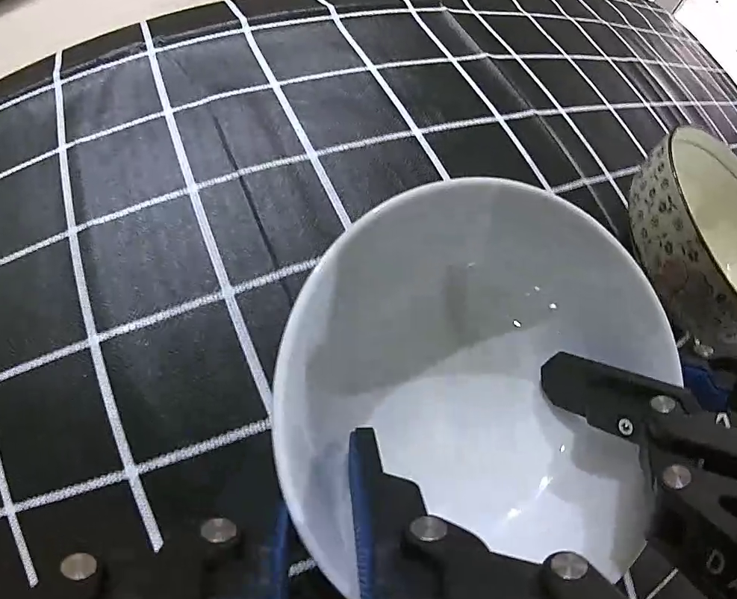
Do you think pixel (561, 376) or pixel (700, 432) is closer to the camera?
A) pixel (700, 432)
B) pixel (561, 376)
A
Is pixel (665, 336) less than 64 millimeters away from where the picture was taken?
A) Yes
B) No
B
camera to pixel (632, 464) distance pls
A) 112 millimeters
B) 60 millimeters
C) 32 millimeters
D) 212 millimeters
A
